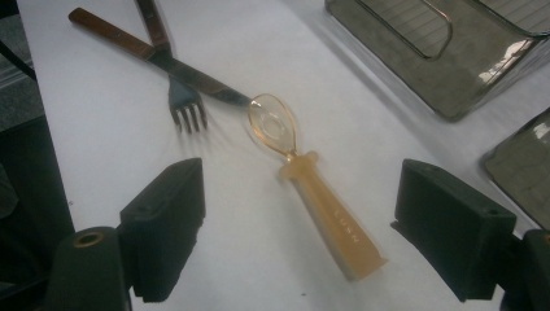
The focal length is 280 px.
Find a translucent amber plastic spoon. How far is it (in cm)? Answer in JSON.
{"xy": [354, 250], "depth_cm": 15.8}
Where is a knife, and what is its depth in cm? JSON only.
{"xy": [178, 69], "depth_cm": 22.1}
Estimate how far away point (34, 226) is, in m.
0.243
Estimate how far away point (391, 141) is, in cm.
19.2
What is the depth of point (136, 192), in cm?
18.6
